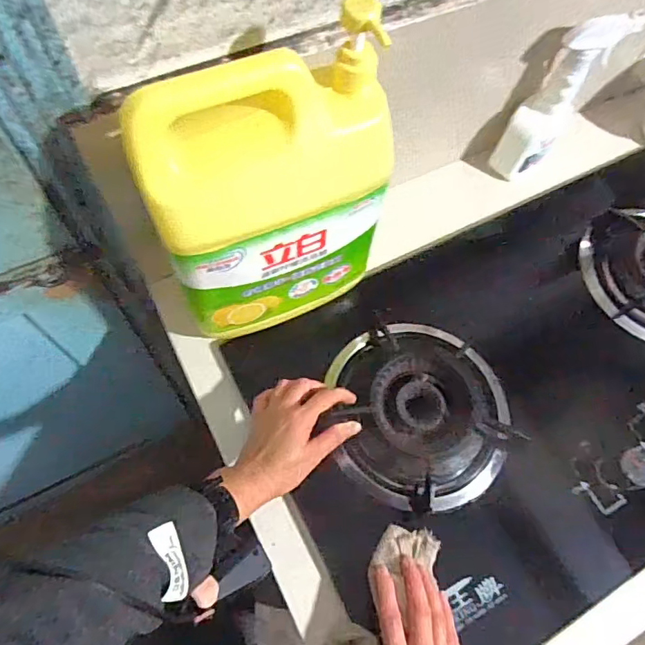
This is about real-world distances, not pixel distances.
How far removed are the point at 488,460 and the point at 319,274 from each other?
288 millimetres

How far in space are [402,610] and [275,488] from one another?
0.560 feet

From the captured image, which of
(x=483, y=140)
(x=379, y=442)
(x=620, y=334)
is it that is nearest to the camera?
(x=379, y=442)

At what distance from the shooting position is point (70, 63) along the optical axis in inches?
15.48

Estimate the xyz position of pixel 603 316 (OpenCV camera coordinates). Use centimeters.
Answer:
(39.5, -0.8, 70.2)

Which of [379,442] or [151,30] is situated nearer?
[151,30]

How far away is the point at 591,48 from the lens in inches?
26.48

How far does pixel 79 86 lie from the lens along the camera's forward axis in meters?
0.41

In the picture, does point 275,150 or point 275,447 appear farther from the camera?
point 275,447

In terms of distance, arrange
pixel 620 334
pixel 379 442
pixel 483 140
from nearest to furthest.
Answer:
pixel 379 442
pixel 620 334
pixel 483 140

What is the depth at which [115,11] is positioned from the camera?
15.19 inches

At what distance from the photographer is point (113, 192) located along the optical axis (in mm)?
508

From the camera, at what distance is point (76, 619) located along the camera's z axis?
0.29 metres

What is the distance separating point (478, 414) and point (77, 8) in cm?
54.4

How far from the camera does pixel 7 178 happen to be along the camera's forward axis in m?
0.46

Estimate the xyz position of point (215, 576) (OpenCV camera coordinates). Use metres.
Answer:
(-0.087, 0.205, 0.399)

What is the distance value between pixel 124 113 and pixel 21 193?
0.20 m

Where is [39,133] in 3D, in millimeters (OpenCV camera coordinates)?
(-253, -169, 433)

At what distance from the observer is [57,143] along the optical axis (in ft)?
1.46

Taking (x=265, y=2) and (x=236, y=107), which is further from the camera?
(x=265, y=2)

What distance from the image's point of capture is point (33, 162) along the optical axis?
0.46 meters

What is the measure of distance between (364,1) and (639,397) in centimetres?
56.7

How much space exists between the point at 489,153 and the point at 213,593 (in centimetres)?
76.2
